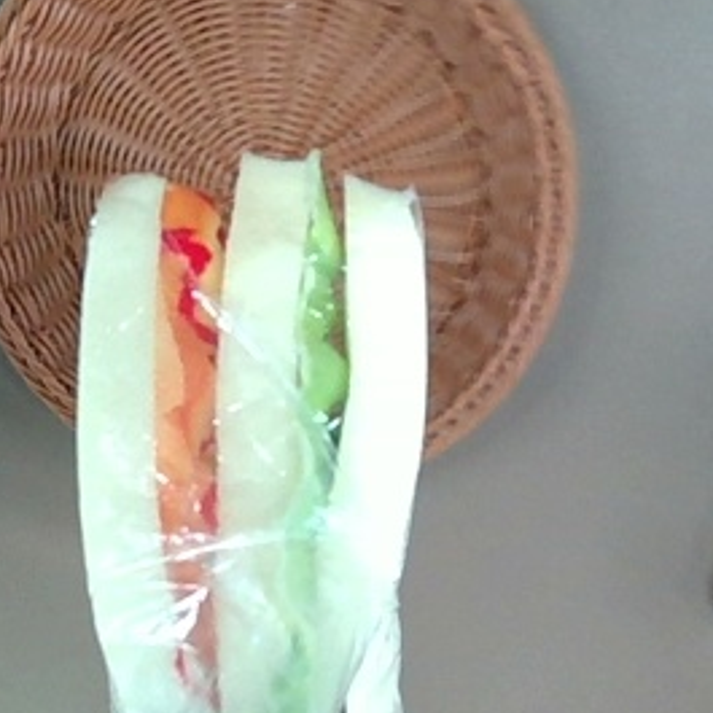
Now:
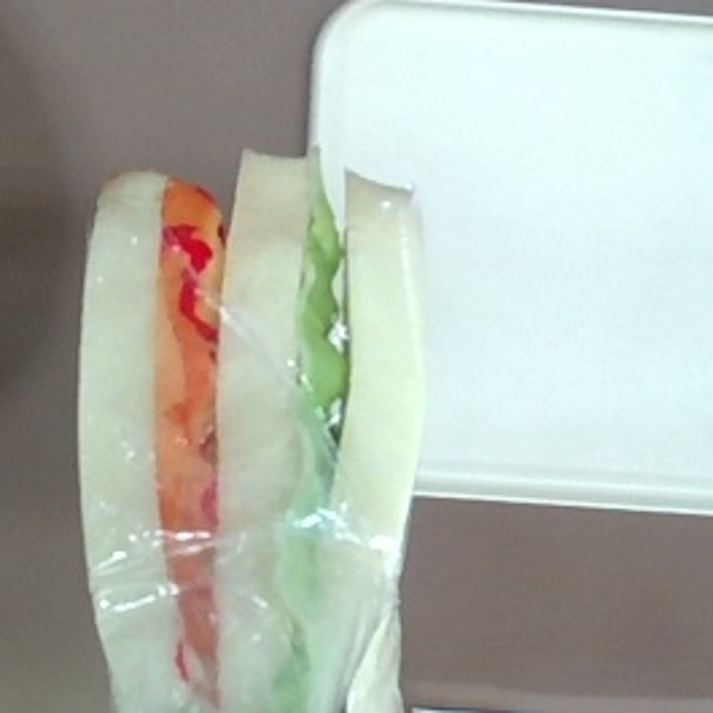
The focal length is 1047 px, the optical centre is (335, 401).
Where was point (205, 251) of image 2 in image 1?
moved
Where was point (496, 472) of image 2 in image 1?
out of view
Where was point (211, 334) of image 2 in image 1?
moved
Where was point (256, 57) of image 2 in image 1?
out of view
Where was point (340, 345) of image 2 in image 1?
moved
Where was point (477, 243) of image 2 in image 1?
out of view
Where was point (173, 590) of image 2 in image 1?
moved
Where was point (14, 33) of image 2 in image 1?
[617, 143]
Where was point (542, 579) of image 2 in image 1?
out of view
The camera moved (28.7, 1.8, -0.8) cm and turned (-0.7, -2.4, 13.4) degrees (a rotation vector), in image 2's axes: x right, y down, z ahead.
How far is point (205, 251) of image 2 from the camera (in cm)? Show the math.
Match in image 1: it moved, so can't triangulate
Estimated depth ≈ 13.9 cm
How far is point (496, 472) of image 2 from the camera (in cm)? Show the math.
Match in image 1: out of view, so can't triangulate
Estimated depth ≈ 59.8 cm
